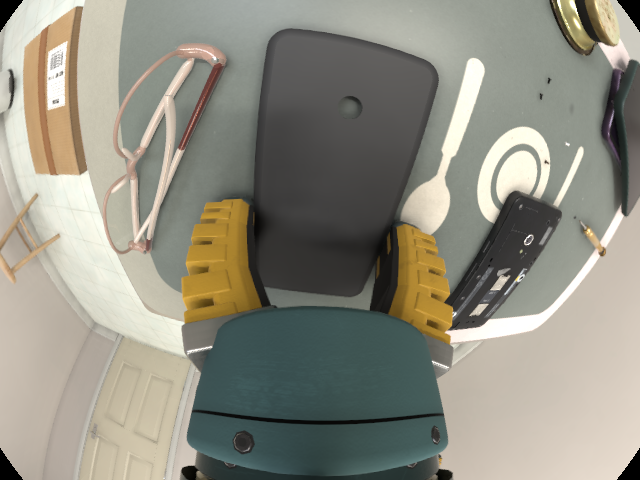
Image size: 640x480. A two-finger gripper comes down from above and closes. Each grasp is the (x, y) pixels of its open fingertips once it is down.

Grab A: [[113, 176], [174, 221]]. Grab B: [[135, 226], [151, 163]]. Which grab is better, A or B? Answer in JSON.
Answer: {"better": "A", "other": "too_narrow"}

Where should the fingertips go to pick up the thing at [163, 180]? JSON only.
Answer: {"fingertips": [[127, 136], [194, 156]]}

